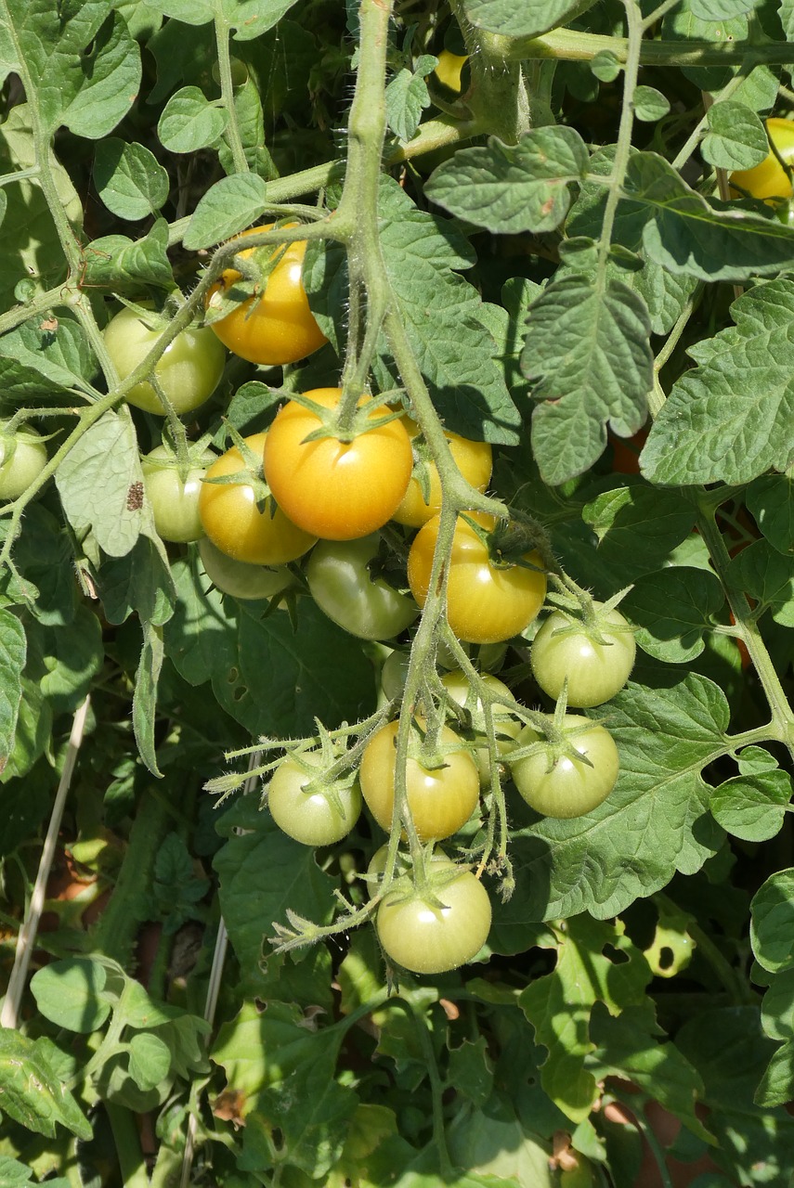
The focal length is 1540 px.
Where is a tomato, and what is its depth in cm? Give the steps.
Pixel: (336, 471)
Edge pixels: (266, 441), (400, 497)
Size in pixels = sqrt((400 - 266)^2 + (497 - 441)^2) = 145 px
True size: about 3.1 cm
Depth = focal length * true size / size in pixels = 1540 * 3.1 / 145 = 32.9 cm
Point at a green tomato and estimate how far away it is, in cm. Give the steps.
Pixel: (173, 366)
Edge pixels: (105, 336), (216, 384)
Size in pixels = sqrt((216 - 105)^2 + (384 - 336)^2) = 121 px
True size: about 3.0 cm
Depth = focal length * true size / size in pixels = 1540 * 3.0 / 121 = 38.2 cm
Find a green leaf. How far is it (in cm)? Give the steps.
Pixel: (445, 321)
Edge pixels: (387, 178), (492, 442)
Size in pixels = sqrt((492 - 387)^2 + (442 - 178)^2) = 284 px
True size: about 6.5 cm
Depth = focal length * true size / size in pixels = 1540 * 6.5 / 284 = 35.2 cm
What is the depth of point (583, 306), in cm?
31.7
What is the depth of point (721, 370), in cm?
34.8
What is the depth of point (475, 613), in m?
0.34
